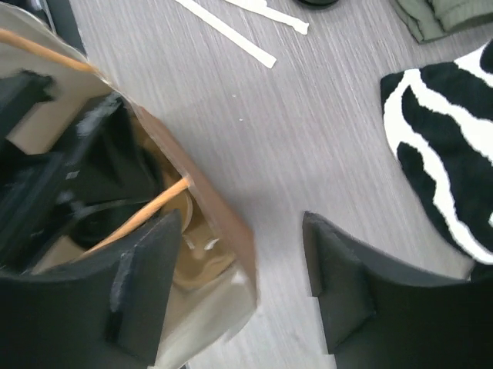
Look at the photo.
1. Still short of the white paper strip at [209, 18] after the jaws advance 8 inches straight ahead?
[a] Yes
[b] No
[a] Yes
2. Relative to my fingertips, how far to the side is the white paper strip at [209, 18]?
[a] 2.0 inches right
[b] 2.0 inches left
[b] 2.0 inches left
